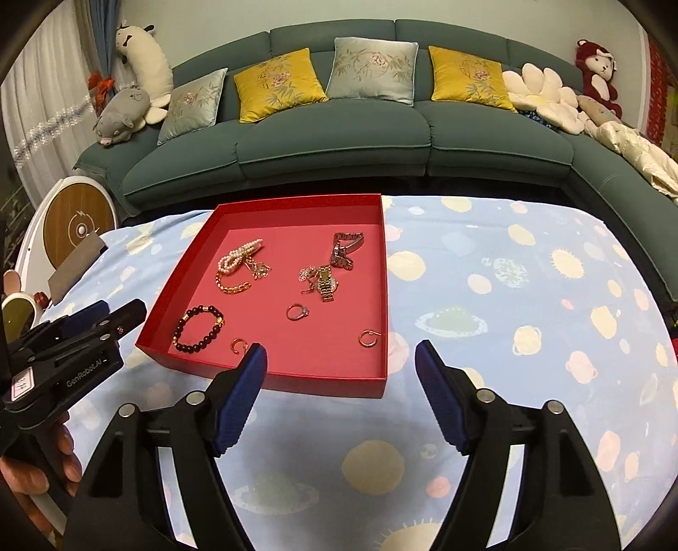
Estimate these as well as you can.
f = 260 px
Is the surface at <148, 334> in excess of 30cm from the lens? Answer yes or no. Answer: No
Is the surface at <470, 282> in excess of 19cm from the lens? Answer yes or no. Answer: Yes
Is the surface at <337, 479> in excess of 7.3cm from the lens? Answer yes or no. Answer: Yes
